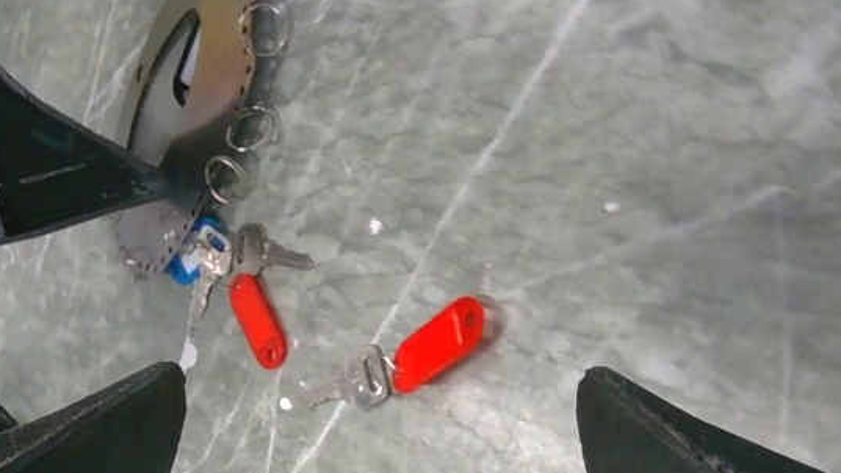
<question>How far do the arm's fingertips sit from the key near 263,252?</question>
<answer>18.1 cm</answer>
